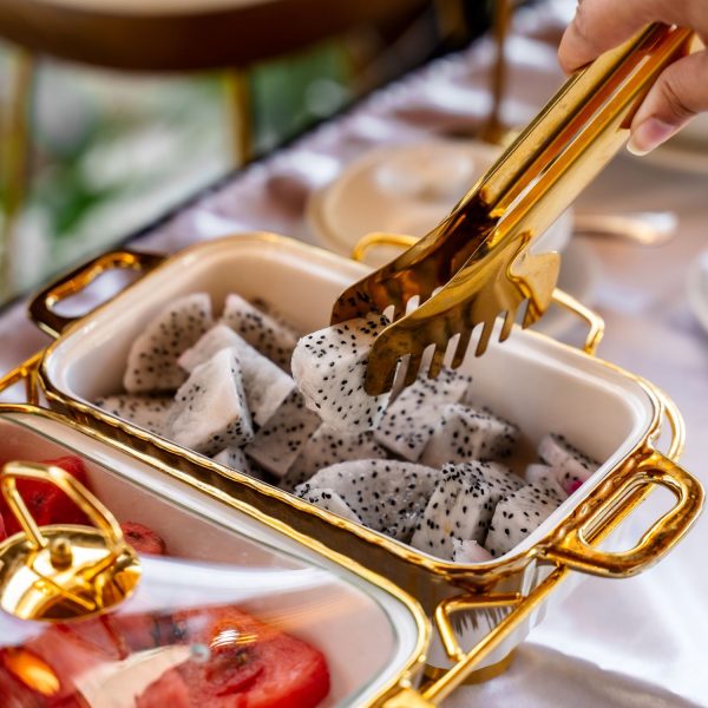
The gold tongs is roughly 4.5 cm across.
The longest measurement of the white ceramic dish at (499, 381) is around 29.2 cm.
distance from the white ceramic dish at (499, 381) to the sliced watermelon at (143, 538) is roughly 20.1 cm
